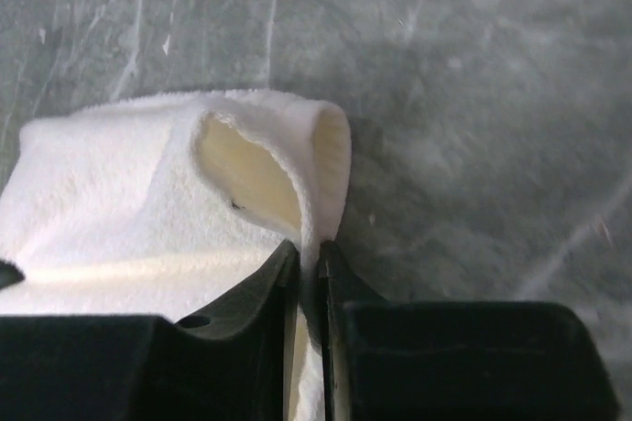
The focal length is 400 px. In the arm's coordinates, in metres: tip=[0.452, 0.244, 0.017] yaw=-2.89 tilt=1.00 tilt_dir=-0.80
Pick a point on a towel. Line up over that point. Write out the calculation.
Towel: pixel (163, 187)
Spot straight below the gripper: (323, 246)
Offset right in the image: about -0.088 m
Offset up in the image: about 0.023 m
Image right, in the arm's axes = (cos(yaw), sin(yaw)) = (cos(-2.89), sin(-2.89)) = (-0.969, -0.249)
Image up, in the arm's axes = (-sin(yaw), cos(yaw)) = (0.249, -0.969)
Move = offset right * image right + offset up * image up = -0.088 * (-0.969, -0.249) + 0.023 * (0.249, -0.969) = (0.091, 0.000) m
Target = tip + move = (0.452, 0.244) + (0.091, 0.000) = (0.543, 0.244) m
Distance to move = sqrt(0.091^2 + 0.000^2) = 0.091 m
Lined up already (within 0.02 m)? 0.091 >= 0.02, so no
